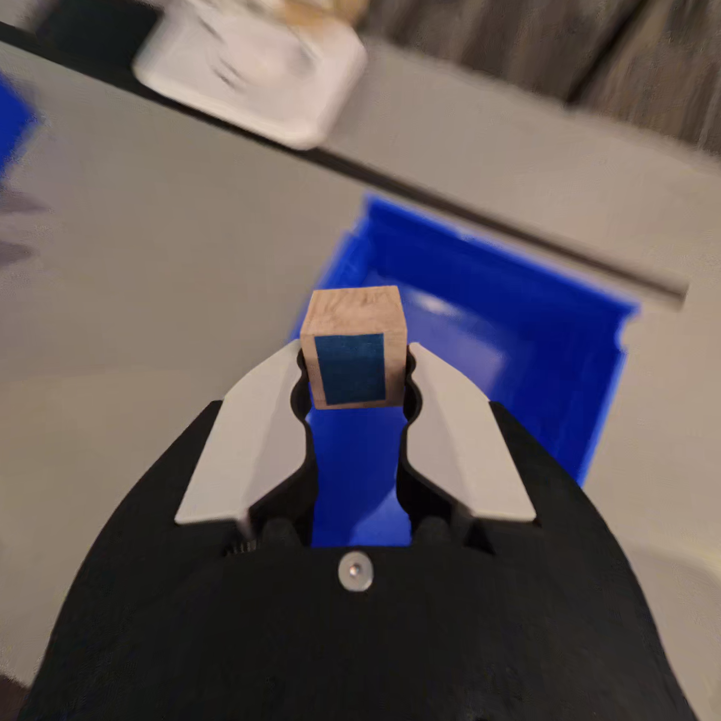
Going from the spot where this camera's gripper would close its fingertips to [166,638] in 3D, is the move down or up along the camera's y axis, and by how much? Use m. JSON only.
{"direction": "down", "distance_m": 0.046}

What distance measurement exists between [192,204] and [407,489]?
0.386 m

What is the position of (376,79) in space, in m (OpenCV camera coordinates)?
(0.018, -0.333, 0.358)

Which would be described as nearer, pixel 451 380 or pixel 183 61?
pixel 451 380

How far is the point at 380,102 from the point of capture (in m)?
0.353

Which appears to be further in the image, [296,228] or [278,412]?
[296,228]

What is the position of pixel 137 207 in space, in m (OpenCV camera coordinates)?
(-0.247, -0.170, 0.335)

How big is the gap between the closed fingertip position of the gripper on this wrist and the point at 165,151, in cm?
37.7

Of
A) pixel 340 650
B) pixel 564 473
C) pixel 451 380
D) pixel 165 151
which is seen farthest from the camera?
pixel 165 151

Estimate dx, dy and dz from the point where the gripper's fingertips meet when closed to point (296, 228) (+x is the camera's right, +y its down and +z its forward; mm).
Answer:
(-68, -138, 185)

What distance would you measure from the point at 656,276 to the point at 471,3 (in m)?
1.670

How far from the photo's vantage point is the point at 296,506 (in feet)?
0.240

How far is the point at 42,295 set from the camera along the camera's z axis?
321 millimetres

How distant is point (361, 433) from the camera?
0.297 m

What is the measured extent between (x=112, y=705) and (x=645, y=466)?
0.404 meters

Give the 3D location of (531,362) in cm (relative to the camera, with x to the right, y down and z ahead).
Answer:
(16.8, 0.2, 29.7)

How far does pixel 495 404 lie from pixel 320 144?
0.374 metres

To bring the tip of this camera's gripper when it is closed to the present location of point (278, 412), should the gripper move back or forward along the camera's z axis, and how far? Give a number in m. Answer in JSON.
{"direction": "back", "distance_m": 0.056}

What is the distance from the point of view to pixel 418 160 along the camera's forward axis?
1.123ft

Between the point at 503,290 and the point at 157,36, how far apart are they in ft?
1.660

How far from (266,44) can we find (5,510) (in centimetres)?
56.5

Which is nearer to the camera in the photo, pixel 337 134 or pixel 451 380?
pixel 451 380

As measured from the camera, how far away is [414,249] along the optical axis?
0.259 metres

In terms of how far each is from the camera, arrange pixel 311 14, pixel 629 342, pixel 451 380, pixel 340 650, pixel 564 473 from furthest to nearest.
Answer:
pixel 629 342 > pixel 311 14 > pixel 451 380 > pixel 564 473 > pixel 340 650

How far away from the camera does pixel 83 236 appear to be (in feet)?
1.081

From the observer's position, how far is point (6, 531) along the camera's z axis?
290 mm

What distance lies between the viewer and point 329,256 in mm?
326
